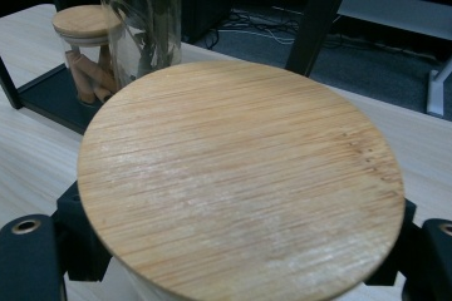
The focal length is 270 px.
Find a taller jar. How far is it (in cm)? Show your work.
Position in the image: (145, 40)
Edge pixels: (111, 43), (180, 43)
Size in the image = 180 − 111 = 69 px
True size ≈ 6.0 cm
Distance from the camera = focal length × true size ÷ size in the image = 270 × 6.0 ÷ 69 = 23.5 cm
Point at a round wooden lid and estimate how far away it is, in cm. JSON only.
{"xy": [241, 184], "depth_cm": 6.5}
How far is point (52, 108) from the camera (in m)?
0.30
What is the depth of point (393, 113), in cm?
35.3
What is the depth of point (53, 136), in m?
0.30
